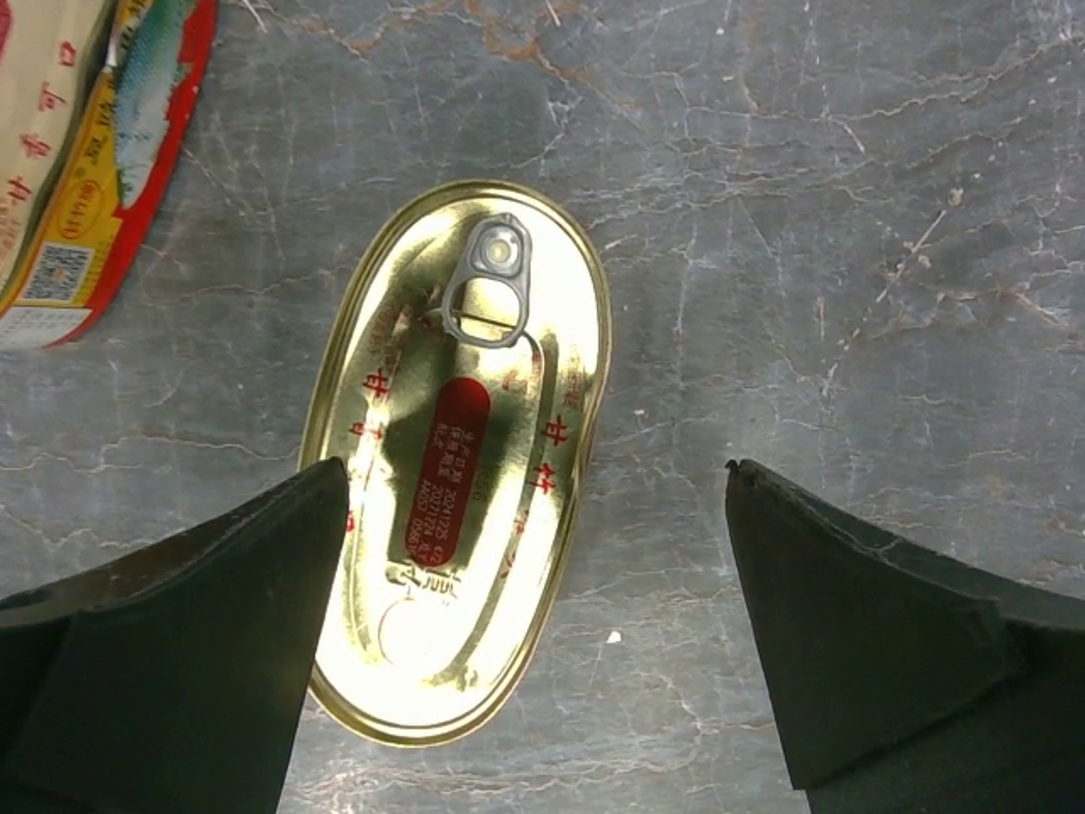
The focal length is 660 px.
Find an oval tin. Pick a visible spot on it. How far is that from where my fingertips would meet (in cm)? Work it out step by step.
Where the fingertips would meet: at (534, 484), depth ≈ 14.9 cm
Oval tin: at (461, 440), depth ≈ 16.9 cm
Forward = object depth - fingertip depth = 16.9 - 14.9 = 2.0 cm
Right of the fingertips ≈ -1.9 cm
Down from the fingertips ≈ -0.9 cm
Distance = √(forward² + right² + down²) = √(2.0² + (-1.9)² + (-0.9)²) = 2.9 cm
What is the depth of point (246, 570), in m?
0.099
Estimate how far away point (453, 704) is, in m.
0.175
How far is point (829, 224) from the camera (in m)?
0.195
